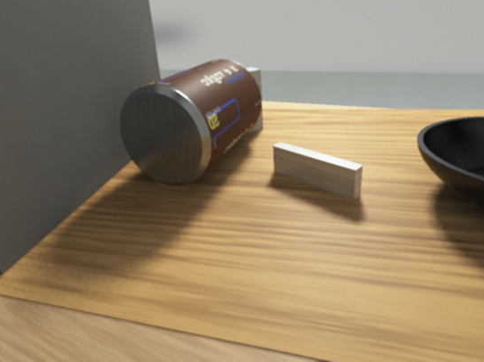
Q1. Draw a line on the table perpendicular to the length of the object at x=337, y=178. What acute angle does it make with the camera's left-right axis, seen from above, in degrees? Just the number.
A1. 43

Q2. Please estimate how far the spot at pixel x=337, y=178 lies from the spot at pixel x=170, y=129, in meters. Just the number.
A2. 0.11

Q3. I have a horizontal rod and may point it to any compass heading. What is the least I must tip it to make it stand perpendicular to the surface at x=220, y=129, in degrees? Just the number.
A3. 4

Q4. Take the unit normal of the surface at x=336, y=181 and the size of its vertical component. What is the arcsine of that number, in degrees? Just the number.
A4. 0

